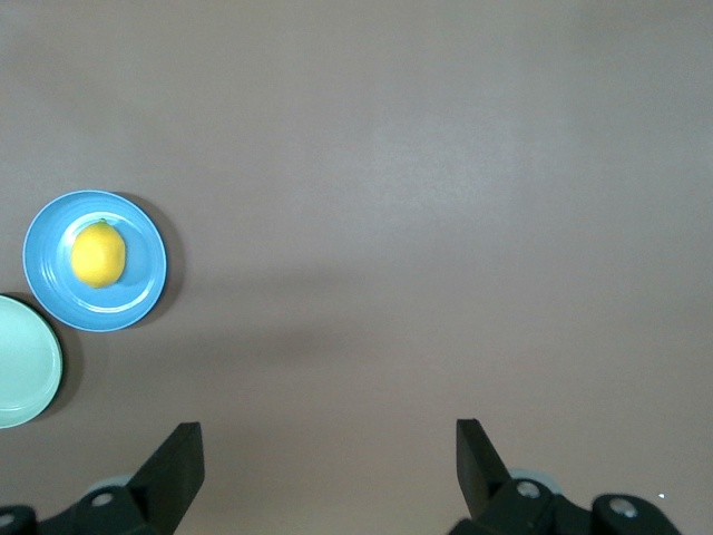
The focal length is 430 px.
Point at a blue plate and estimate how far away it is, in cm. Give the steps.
Position in the image: (113, 307)
Opposite edges: (23, 261), (166, 261)
Span in pixels = 166 - 23 = 143 px
Physical span ≈ 19.8 cm
Depth = focal length × physical span / span in pixels = 430 × 19.8 / 143 = 59.5 cm
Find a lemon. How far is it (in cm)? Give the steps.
Position in the image: (97, 259)
Opposite edges: (77, 277), (120, 234)
Span in pixels = √((120 - 77)² + (277 - 234)²) = 61 px
Physical span ≈ 7.6 cm
Depth = focal length × physical span / span in pixels = 430 × 7.6 / 61 = 53.6 cm
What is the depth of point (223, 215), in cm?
61.2
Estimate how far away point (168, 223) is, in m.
0.614
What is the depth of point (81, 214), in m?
0.600
